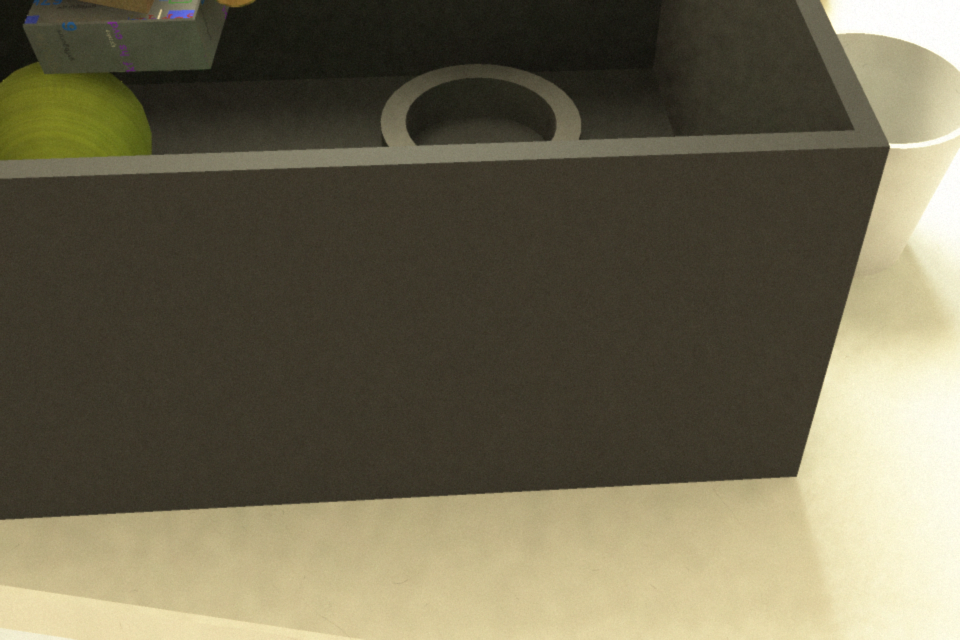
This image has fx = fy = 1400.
Of the spot at <891, 387> and the spot at <449, 252>, which sits deeper in the scene?
Answer: the spot at <891, 387>
Range to the spot at <364, 35> in inches?
Answer: 29.5 inches
what depth is the spot at <57, 403> at
Give it in inches.
Answer: 20.0 inches
